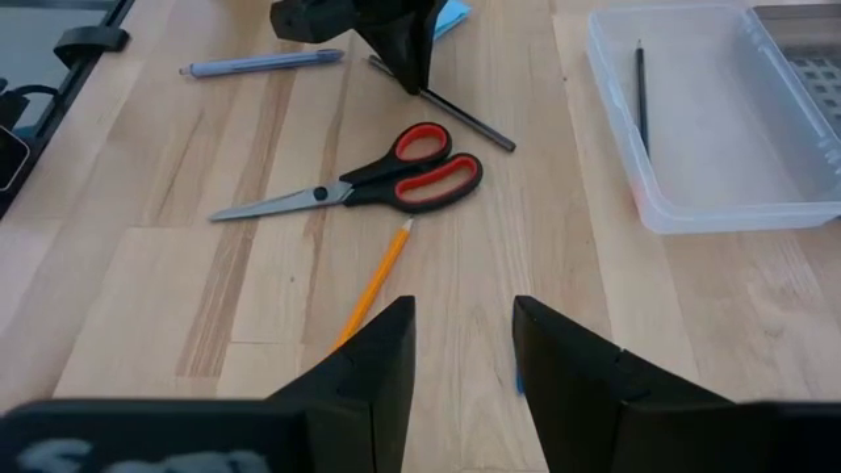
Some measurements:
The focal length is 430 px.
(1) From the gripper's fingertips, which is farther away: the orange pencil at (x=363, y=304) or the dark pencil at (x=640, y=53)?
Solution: dark pencil
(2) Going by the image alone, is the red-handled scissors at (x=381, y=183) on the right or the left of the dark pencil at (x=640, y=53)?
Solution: left
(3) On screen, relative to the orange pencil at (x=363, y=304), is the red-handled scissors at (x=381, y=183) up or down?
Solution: up
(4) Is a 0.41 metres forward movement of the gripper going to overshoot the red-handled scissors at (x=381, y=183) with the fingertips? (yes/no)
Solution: yes
